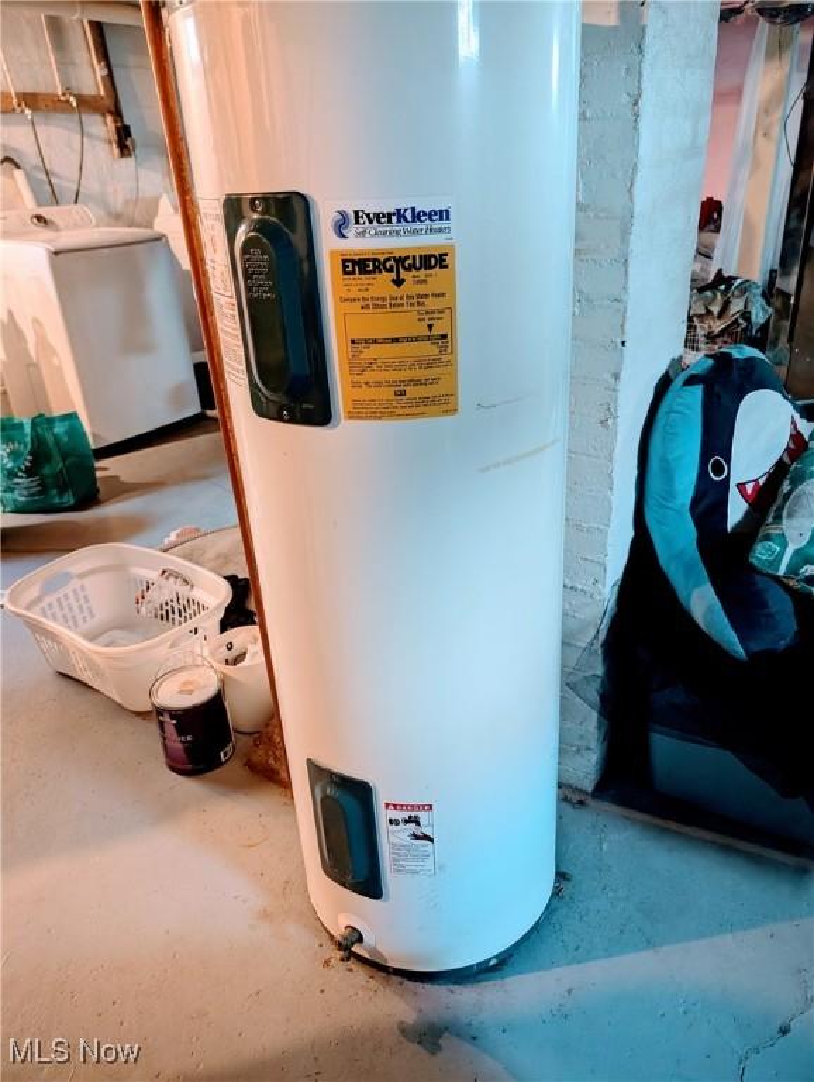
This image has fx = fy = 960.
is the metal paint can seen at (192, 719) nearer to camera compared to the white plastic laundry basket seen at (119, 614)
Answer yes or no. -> yes
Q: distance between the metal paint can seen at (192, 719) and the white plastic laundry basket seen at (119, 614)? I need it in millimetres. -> 627
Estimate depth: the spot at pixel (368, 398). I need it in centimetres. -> 120.4
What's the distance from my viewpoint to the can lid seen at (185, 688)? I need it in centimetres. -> 196.0
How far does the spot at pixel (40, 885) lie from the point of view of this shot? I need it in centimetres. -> 178.7
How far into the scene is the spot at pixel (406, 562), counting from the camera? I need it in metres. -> 1.276
